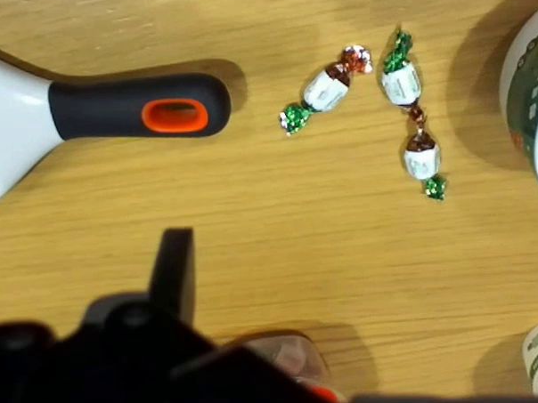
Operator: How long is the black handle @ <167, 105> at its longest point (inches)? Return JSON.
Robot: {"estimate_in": 4.0}
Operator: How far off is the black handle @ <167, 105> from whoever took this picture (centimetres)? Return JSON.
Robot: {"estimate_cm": 36.1}
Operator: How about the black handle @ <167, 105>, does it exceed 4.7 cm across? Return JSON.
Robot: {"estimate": false}
